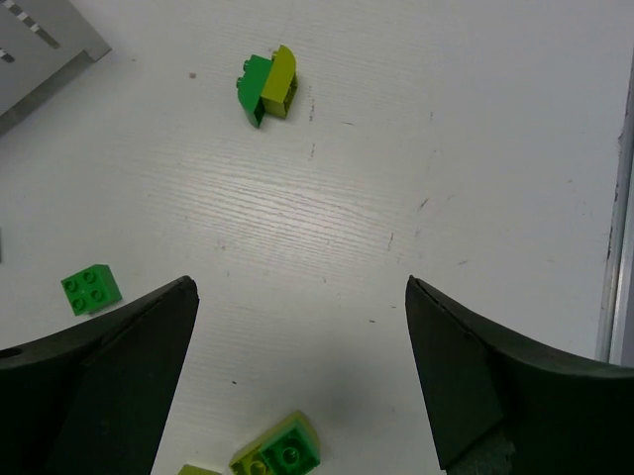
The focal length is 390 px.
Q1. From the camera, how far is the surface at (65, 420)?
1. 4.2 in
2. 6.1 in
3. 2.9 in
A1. 3. 2.9 in

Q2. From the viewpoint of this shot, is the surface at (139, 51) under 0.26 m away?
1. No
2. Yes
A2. 1. No

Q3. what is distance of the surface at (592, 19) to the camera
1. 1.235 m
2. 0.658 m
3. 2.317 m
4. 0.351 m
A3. 4. 0.351 m

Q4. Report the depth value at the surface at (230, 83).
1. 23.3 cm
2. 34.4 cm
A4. 2. 34.4 cm

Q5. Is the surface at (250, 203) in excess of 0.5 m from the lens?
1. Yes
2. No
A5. 2. No

